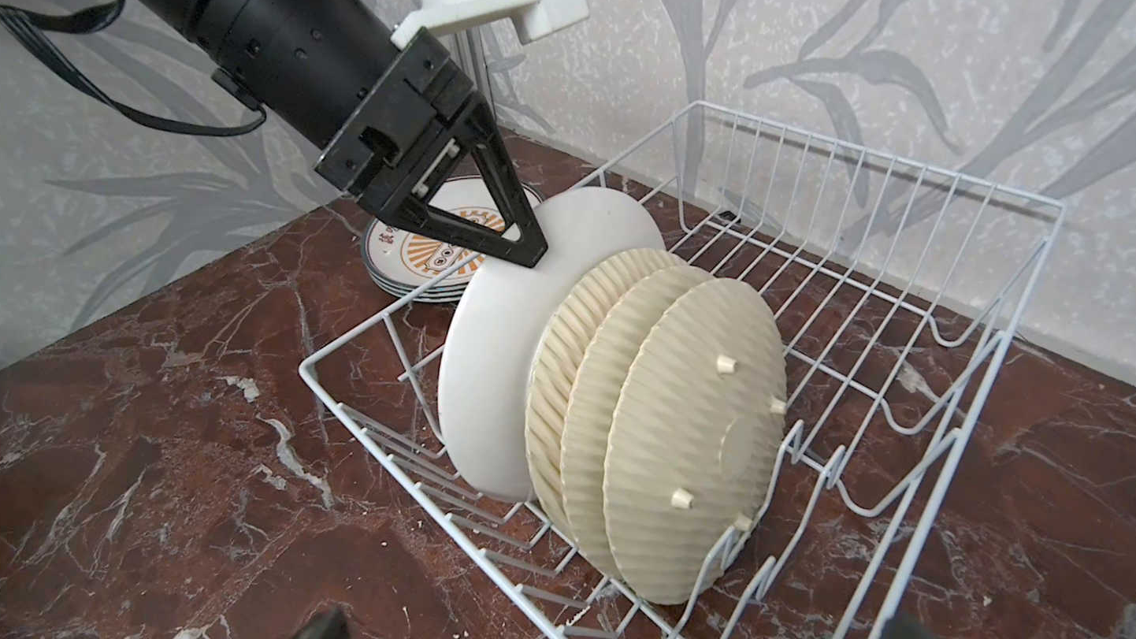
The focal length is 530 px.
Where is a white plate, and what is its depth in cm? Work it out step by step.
Position in the image: (595, 223)
Opposite edges: (457, 469), (607, 189)
Size in pixels = sqrt((607 - 457)^2 + (469 - 189)^2) = 318 px
True size: about 17.4 cm
Depth = focal length * true size / size in pixels = 530 * 17.4 / 318 = 29.0 cm
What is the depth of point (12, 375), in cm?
51.2
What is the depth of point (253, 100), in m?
0.221
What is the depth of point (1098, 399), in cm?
42.4
